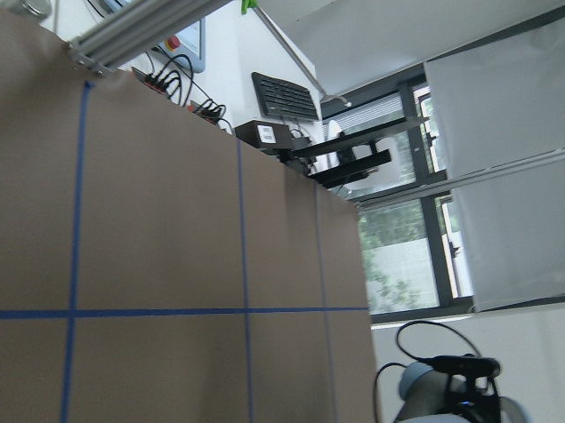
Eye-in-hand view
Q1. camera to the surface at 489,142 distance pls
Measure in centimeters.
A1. 274.0

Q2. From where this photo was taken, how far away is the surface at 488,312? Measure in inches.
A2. 98.8

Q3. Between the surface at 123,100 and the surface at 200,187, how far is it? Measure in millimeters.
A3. 214

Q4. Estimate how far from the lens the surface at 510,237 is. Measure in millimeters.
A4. 2529

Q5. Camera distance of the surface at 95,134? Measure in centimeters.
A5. 62.8

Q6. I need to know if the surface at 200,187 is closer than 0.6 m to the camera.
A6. No

